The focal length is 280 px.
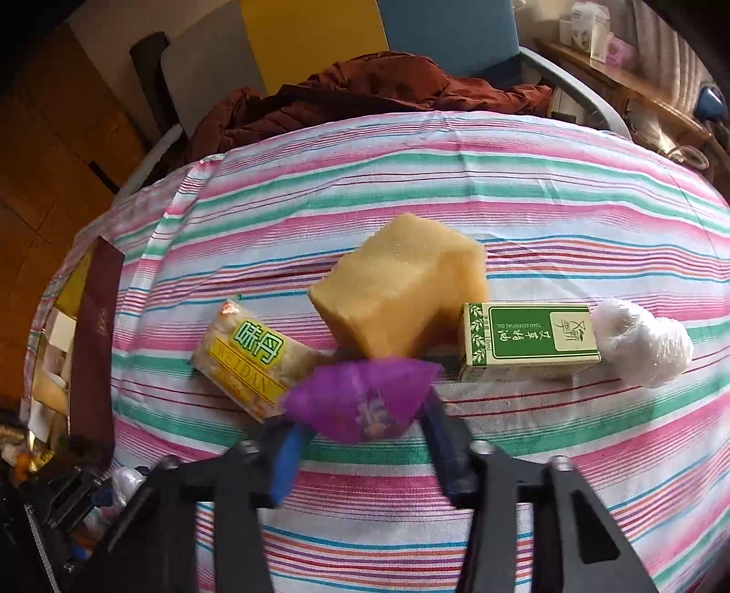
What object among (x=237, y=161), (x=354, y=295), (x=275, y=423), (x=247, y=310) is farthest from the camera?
(x=237, y=161)

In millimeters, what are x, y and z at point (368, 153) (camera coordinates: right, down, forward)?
(5, -158, 234)

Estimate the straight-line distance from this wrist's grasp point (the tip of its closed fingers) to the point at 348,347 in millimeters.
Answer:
25

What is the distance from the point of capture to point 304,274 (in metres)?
0.19

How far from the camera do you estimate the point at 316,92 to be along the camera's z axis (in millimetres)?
325

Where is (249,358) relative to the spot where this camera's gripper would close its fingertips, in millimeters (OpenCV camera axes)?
(-63, -15, 15)

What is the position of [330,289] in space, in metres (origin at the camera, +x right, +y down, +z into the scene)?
(-0.015, -0.013, 0.122)

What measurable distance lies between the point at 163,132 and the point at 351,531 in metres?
1.35

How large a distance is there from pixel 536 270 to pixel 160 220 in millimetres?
404

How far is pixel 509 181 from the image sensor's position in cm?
18.7

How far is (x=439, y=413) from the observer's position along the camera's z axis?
0.10m

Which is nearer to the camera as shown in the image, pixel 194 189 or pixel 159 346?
pixel 159 346

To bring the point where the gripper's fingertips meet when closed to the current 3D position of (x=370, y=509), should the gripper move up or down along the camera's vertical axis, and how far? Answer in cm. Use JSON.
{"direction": "down", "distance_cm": 5.9}

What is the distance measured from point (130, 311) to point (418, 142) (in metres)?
0.35

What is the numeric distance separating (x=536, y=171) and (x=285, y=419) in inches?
10.32

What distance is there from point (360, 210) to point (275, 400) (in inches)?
5.81

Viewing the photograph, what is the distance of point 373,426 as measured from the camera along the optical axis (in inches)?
3.92

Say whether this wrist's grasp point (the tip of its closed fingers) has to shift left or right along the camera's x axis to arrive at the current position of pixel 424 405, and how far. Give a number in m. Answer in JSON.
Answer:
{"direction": "right", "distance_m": 0.022}

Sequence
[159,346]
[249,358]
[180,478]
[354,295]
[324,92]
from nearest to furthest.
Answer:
[180,478]
[354,295]
[249,358]
[159,346]
[324,92]

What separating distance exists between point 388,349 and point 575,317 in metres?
0.09

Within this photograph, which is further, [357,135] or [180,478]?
[357,135]

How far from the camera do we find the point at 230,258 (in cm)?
21.1

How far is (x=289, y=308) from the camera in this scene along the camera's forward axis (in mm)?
179

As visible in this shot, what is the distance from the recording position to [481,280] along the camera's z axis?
0.13m

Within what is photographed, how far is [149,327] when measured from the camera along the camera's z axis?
202mm

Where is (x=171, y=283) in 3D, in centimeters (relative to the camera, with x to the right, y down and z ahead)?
(-18.1, -3.5, 21.8)

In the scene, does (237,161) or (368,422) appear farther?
(237,161)
